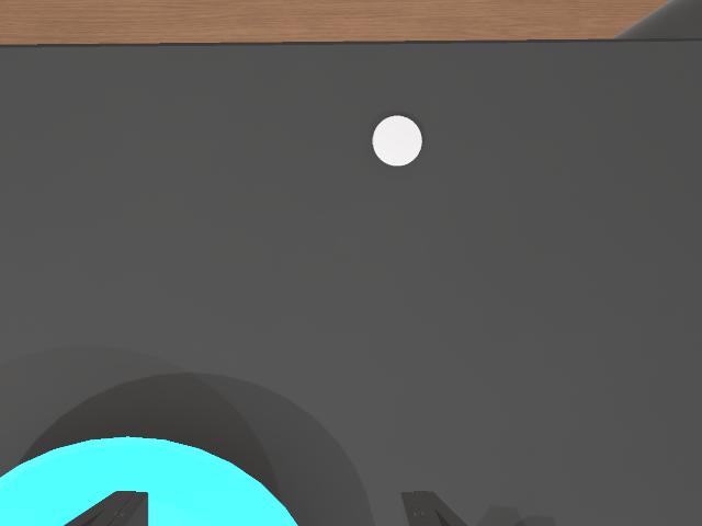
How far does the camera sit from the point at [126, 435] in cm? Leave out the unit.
23.8
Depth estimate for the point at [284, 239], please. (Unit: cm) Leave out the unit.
24.0
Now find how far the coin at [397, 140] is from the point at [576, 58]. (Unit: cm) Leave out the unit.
8.6
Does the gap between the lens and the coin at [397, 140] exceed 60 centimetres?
Nope
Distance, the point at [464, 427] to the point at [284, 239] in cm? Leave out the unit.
11.3
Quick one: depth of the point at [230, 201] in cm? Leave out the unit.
23.8
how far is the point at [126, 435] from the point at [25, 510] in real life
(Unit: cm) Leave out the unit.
4.4
